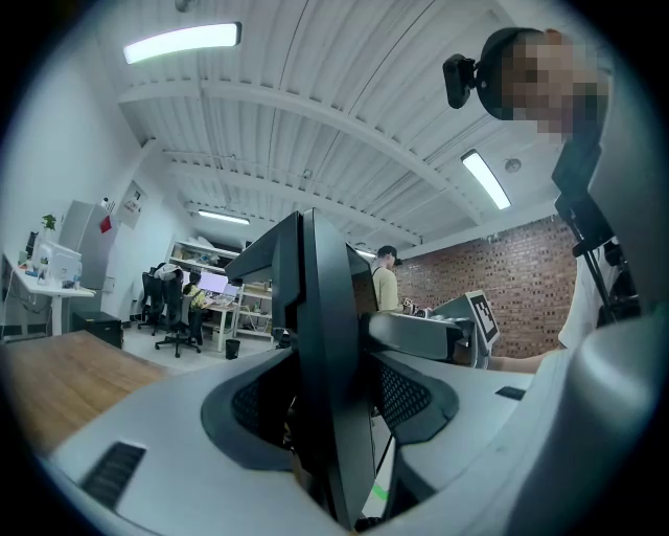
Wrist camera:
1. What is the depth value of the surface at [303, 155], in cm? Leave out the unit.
181
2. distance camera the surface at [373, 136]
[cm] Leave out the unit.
129
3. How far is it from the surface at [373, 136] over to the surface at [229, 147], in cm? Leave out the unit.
189
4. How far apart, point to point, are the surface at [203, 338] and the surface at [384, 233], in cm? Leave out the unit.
438
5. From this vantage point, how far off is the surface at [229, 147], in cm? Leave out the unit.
163
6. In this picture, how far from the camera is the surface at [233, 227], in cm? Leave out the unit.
364
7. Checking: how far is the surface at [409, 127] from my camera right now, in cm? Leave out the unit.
123
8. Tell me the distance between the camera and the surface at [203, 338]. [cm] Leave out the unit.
224
